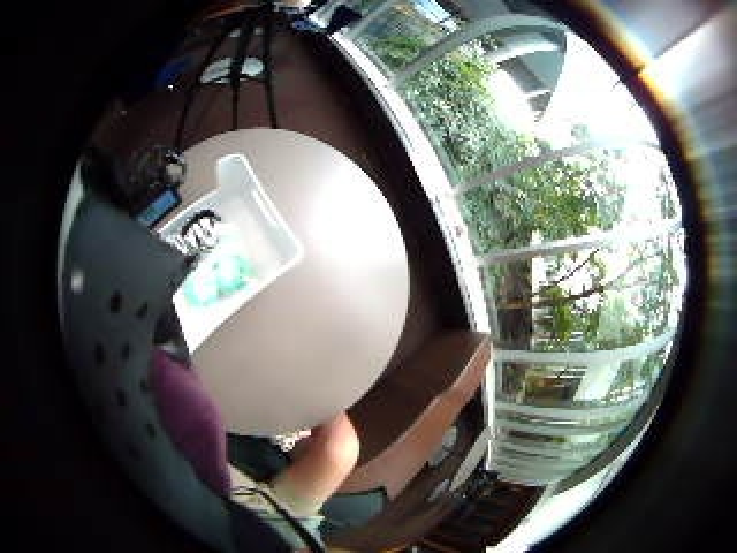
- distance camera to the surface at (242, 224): 13.6 in
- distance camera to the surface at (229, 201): 12.8 in
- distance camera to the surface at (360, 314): 20.6 in
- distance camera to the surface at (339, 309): 19.2 in
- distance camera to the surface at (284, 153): 16.9 in
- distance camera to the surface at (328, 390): 17.2 in
